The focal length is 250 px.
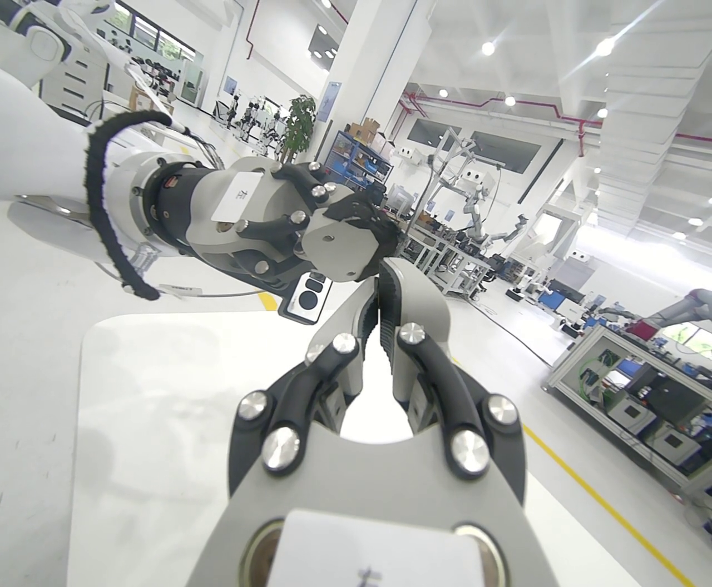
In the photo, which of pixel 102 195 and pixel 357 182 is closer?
pixel 102 195

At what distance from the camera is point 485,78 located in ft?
17.25

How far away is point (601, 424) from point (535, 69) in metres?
5.59

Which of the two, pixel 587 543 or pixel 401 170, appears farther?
pixel 401 170

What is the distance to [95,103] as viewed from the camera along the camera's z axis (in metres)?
2.12

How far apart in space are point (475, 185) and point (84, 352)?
4.67 metres

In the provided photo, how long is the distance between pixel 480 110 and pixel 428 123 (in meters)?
1.36

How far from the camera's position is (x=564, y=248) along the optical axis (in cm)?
572.6

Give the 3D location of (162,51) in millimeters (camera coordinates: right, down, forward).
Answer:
(-4412, -4579, 5079)

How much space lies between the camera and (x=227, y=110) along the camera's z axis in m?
6.00

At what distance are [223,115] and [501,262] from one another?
734.4 cm

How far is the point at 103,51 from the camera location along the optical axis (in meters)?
1.68

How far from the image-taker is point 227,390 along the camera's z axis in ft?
1.12

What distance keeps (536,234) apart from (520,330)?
103.58 inches

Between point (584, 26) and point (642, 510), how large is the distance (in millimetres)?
5318

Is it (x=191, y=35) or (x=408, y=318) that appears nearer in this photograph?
(x=408, y=318)

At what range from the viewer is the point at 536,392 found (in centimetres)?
260.3

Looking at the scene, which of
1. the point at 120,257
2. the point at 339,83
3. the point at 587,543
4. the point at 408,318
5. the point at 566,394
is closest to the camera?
the point at 408,318

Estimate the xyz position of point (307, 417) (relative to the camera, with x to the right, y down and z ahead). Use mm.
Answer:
(-19, 38, 66)

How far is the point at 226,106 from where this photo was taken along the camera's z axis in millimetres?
5970

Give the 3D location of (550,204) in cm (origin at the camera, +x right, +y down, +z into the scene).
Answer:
(415.4, -168.0, 593.8)

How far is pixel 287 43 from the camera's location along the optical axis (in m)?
5.86

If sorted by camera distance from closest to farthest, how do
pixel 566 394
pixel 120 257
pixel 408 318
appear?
pixel 408 318 < pixel 120 257 < pixel 566 394
